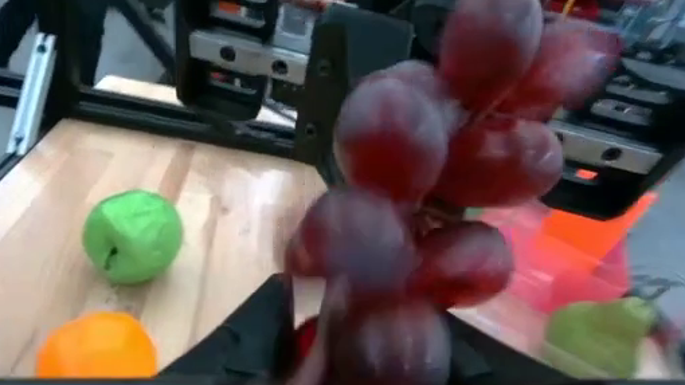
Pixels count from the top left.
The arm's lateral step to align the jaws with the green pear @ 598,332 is 25.7 centimetres to the right.
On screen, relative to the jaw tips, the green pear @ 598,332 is lower.
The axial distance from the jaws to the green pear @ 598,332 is 21.2 centimetres.
